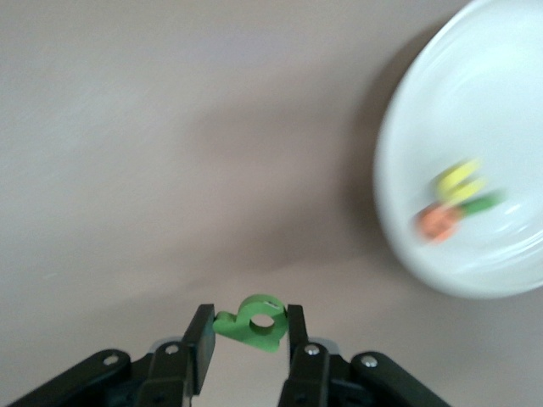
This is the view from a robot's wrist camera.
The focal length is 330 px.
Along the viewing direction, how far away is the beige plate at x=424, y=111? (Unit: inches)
around 8.3 inches
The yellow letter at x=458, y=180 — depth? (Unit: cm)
around 22.3 centimetres
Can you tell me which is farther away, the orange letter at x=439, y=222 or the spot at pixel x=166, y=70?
the orange letter at x=439, y=222
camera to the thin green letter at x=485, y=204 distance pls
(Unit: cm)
around 23.2 centimetres
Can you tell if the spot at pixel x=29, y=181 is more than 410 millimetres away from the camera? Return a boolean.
false
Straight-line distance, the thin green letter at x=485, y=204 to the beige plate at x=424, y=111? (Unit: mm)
around 84 millimetres
